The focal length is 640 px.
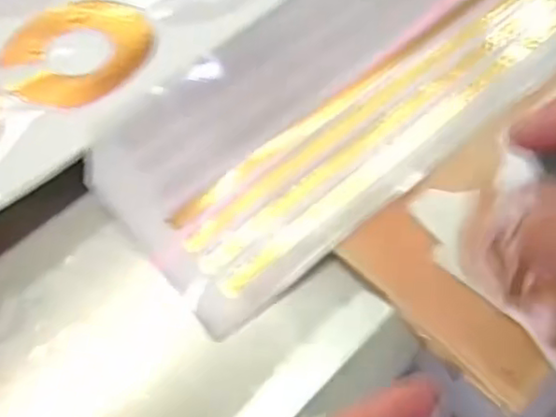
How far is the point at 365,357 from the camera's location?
31.9cm

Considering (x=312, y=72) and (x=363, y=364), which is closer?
(x=363, y=364)

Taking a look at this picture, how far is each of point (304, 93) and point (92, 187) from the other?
131 millimetres

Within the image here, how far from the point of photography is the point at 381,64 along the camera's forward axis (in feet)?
1.271

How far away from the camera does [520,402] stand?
298 millimetres

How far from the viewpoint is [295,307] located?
34.4 centimetres

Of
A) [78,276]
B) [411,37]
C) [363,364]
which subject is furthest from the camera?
[411,37]

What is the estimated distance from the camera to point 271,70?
381mm

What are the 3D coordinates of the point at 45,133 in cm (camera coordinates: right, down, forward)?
(-12.1, -4.0, 34.5)

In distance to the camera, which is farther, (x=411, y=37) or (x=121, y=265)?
(x=411, y=37)

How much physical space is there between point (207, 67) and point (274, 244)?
11.3cm

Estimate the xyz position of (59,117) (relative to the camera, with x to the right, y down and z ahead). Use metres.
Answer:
(-0.116, -0.049, 0.352)

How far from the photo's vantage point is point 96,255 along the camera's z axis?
13.84 inches

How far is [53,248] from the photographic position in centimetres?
35.3

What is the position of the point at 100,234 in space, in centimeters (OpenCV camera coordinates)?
(-9.4, 1.3, 35.2)

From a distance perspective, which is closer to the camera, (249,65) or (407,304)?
(407,304)

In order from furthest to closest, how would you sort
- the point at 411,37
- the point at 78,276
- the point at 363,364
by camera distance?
the point at 411,37
the point at 78,276
the point at 363,364

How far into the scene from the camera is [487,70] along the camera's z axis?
380 mm

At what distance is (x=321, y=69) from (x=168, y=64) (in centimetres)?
9.1

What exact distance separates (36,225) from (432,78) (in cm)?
24.0

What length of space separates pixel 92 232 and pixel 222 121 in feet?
0.305

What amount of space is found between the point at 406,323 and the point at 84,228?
0.577 feet

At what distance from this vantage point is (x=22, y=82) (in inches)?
15.39
